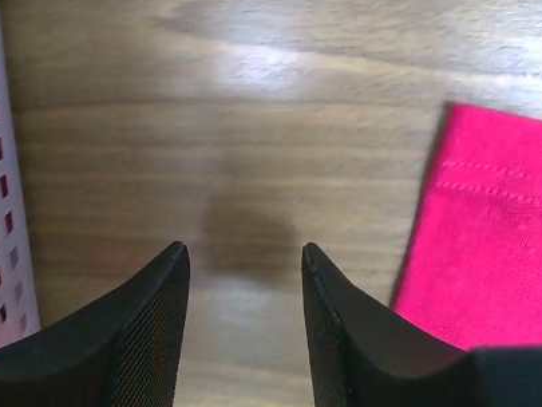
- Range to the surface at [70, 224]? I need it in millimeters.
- Looks like 168 millimeters.
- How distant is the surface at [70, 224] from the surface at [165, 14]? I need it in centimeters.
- The distance is about 7.3 centimeters.
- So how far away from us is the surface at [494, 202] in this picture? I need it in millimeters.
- Roughly 151 millimeters.
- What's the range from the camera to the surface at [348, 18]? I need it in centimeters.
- 14.0 centimeters or so.
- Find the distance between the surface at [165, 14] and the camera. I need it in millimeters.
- I'd say 145 millimeters.
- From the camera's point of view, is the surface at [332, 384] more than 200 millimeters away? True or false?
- False.
